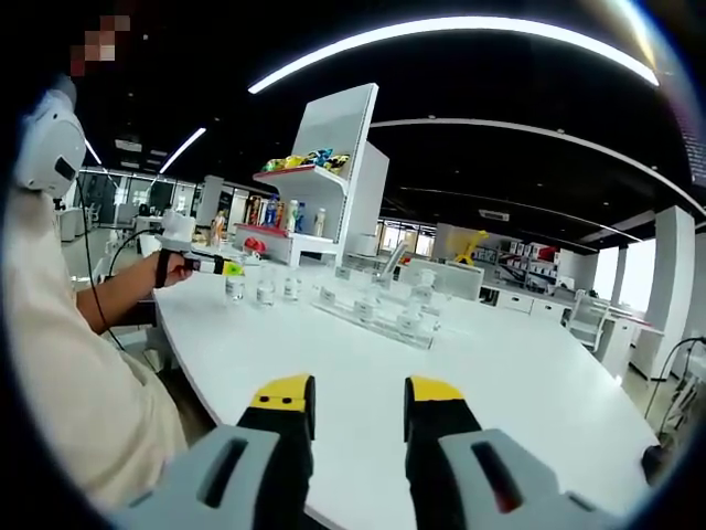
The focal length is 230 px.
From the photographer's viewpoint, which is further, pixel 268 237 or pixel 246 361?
pixel 268 237

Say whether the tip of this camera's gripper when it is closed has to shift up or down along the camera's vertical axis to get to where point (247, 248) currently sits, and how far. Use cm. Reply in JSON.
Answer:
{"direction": "up", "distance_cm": 14.2}

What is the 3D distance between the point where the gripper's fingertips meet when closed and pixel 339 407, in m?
0.164

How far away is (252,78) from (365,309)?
3213 mm

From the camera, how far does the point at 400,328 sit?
1.612 ft

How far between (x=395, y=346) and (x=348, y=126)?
57.24 inches

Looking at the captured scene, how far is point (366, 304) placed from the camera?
0.539 meters

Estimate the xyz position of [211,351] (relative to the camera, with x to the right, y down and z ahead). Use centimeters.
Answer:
(-22.3, 12.7, 27.5)

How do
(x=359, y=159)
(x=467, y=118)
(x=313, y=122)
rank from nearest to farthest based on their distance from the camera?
(x=359, y=159)
(x=313, y=122)
(x=467, y=118)

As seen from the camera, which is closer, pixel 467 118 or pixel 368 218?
pixel 467 118

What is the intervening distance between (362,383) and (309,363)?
3.39 inches

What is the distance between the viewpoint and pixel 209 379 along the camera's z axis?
0.217 m

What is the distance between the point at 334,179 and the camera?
1255 mm

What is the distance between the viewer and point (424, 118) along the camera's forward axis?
102.03 inches

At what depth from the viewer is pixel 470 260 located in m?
2.657

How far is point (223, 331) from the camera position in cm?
34.3

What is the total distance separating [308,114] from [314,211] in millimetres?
973

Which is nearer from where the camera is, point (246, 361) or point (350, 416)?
point (350, 416)

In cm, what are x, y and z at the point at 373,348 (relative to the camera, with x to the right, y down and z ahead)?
(2.1, 15.8, 42.7)

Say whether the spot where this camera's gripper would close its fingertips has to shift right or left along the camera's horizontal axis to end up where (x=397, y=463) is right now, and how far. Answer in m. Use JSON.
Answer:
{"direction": "right", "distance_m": 0.022}

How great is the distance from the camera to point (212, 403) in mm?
180

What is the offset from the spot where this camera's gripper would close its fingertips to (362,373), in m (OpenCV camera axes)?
(-0.011, 0.110, 0.202)

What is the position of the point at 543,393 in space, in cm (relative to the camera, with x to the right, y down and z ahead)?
(33.2, 23.5, 28.3)

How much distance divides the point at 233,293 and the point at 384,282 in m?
0.355

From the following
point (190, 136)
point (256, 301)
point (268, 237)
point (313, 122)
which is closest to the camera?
point (256, 301)

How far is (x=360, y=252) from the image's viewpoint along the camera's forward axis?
3136 millimetres

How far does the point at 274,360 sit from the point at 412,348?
278 mm
